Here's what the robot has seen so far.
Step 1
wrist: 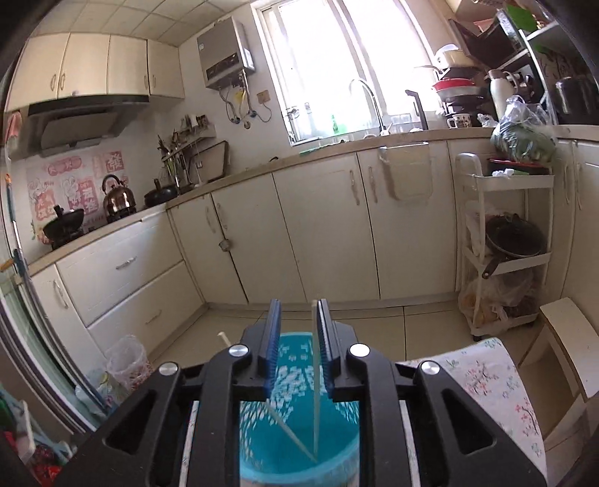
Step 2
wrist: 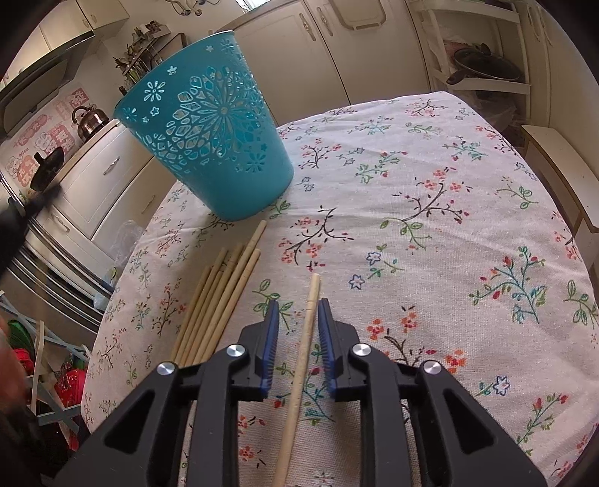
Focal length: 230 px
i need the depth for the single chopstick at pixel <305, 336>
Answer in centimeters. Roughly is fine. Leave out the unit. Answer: 12
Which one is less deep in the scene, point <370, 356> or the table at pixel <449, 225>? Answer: point <370, 356>
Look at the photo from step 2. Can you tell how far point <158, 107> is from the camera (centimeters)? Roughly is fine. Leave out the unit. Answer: 11
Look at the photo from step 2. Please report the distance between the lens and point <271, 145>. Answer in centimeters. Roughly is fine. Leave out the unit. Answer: 18
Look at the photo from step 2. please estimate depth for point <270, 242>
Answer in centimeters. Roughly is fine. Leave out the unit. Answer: 18
